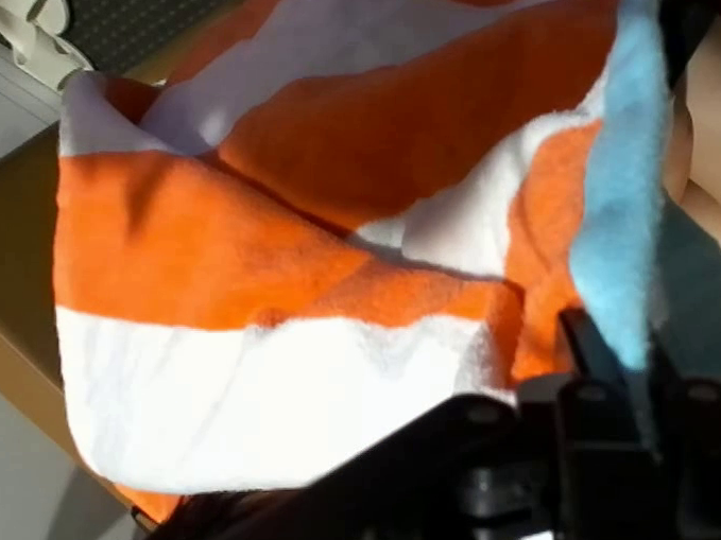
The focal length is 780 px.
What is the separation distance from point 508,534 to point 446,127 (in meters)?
0.289

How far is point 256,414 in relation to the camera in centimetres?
36.2

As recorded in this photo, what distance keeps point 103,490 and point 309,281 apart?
7.877 ft

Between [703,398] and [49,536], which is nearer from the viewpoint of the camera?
[703,398]

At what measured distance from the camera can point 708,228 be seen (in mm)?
740

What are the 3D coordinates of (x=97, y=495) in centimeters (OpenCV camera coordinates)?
(-79.7, 69.6, 250.4)

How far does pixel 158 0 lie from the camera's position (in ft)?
4.925

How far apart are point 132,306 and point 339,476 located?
358 mm

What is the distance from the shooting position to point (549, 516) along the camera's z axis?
0.121 m

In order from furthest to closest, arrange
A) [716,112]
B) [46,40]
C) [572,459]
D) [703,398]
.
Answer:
[46,40] > [716,112] > [703,398] > [572,459]

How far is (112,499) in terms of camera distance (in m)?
2.536

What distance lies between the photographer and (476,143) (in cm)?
37.3

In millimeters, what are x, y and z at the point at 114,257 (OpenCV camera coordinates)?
(-138, -7, 469)

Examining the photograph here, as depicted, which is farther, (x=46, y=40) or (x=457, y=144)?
(x=46, y=40)

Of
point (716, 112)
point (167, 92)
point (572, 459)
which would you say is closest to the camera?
point (572, 459)

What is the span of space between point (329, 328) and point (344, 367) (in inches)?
0.73

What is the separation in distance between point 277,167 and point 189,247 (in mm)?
61

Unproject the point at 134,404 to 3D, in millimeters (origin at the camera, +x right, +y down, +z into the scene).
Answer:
(-119, 73, 436)

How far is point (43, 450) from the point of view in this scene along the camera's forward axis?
2437mm

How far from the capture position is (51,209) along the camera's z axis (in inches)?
45.25

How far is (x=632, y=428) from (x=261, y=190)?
32.3 centimetres

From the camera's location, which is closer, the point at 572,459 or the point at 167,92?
the point at 572,459

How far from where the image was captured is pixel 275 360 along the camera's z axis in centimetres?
35.3
